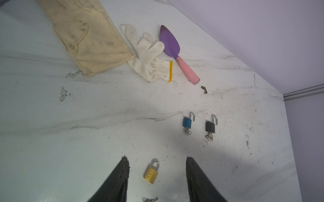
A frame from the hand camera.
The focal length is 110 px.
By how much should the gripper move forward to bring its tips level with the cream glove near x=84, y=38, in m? 0.247 meters more.
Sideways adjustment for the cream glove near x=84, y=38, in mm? 177 millimeters to the left to line up with the cream glove near x=84, y=38.
